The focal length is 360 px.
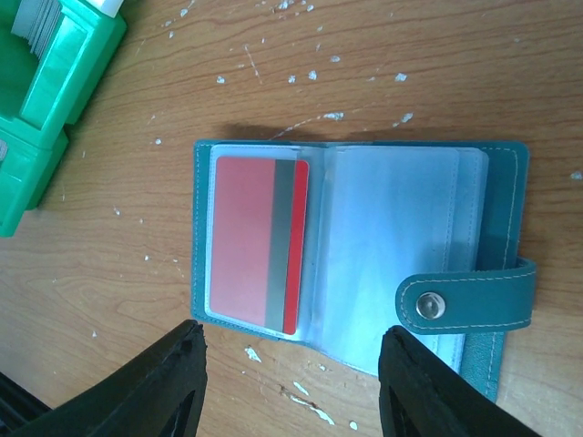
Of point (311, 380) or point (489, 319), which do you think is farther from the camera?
point (311, 380)

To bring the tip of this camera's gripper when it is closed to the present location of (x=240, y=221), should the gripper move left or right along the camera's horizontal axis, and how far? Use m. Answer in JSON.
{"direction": "left", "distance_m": 0.027}

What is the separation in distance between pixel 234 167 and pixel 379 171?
0.076 metres

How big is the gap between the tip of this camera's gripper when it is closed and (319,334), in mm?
77

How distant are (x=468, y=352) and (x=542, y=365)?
2.5 centimetres

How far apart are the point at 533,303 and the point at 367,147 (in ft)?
0.280

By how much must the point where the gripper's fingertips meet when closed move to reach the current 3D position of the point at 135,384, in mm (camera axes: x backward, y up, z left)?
(37, 5, 27)

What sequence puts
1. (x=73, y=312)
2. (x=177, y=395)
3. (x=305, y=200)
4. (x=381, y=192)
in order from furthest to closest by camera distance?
1. (x=73, y=312)
2. (x=305, y=200)
3. (x=381, y=192)
4. (x=177, y=395)

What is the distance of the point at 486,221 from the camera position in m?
0.129

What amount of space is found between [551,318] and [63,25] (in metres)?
0.305

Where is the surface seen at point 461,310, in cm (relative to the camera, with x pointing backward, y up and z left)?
(-12.0, -3.2, -5.8)

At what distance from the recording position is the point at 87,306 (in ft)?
1.017

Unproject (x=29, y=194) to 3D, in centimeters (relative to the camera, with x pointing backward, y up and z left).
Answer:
(-31.3, 2.0, 23.3)

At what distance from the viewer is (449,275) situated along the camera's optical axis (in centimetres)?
12.2

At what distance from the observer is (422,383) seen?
6.4cm

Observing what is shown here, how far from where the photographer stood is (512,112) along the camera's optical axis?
5.14 inches

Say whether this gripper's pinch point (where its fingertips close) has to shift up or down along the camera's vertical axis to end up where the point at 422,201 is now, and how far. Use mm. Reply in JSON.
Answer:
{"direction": "up", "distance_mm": 38}

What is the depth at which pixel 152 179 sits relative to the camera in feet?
0.826

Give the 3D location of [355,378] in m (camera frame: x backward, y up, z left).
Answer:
(-0.170, -0.077, -0.031)

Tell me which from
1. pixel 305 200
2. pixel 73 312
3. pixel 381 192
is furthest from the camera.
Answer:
pixel 73 312

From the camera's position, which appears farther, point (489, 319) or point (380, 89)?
point (380, 89)

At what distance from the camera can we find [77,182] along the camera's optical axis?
312mm

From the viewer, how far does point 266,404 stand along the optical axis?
0.201 m

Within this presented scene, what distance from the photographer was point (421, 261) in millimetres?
136

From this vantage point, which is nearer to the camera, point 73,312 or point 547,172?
point 547,172

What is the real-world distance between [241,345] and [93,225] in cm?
17.9

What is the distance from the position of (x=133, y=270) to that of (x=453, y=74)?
0.804ft
